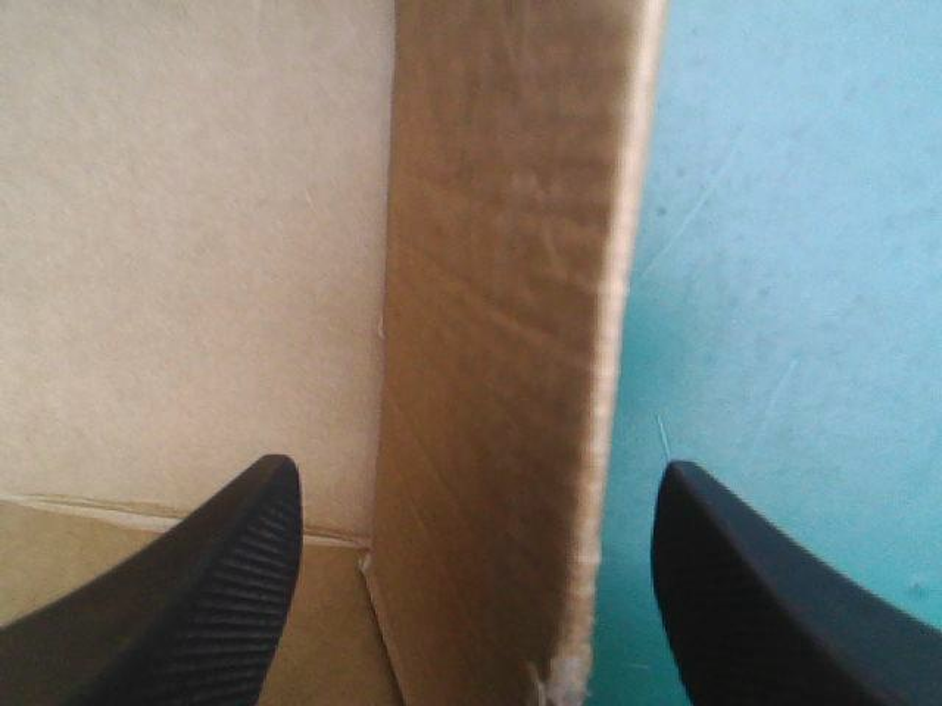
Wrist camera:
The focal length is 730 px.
Q: quick check: the box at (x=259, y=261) left or right of the tool tip
A: left
Q: Tell me how far into the scene the box sits, measured from the camera. Use millimetres.
A: 182
Q: wrist cam: the box above or below the jaws' center line, how far
Use millimetres. Positive means up.
A: 22
